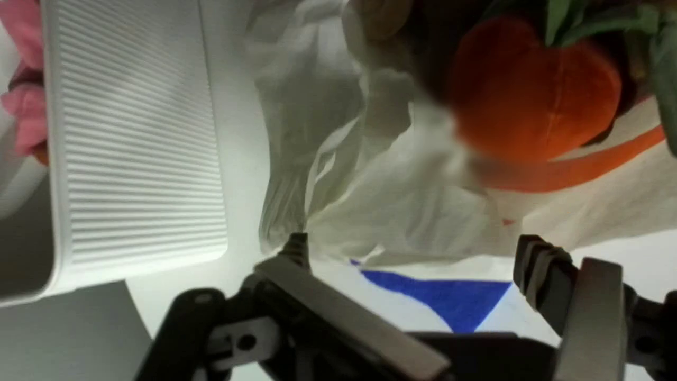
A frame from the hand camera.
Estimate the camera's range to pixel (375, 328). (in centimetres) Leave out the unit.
8.5
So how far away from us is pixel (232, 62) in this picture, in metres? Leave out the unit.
0.391
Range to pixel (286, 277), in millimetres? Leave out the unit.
110
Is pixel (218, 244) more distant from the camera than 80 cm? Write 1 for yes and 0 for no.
0
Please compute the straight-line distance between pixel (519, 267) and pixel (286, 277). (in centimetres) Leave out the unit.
10.2
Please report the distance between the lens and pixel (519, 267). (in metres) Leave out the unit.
0.160
